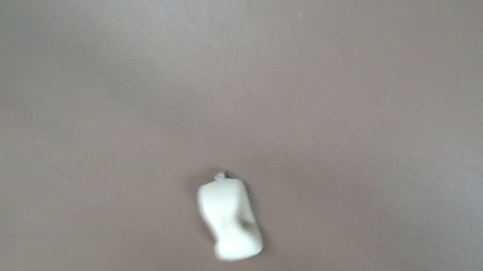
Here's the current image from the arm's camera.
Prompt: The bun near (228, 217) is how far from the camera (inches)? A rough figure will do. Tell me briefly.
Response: About 13 inches from the camera.

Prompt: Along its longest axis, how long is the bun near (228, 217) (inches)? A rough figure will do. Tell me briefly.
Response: It's 3 inches long.

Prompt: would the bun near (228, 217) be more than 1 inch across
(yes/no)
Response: yes

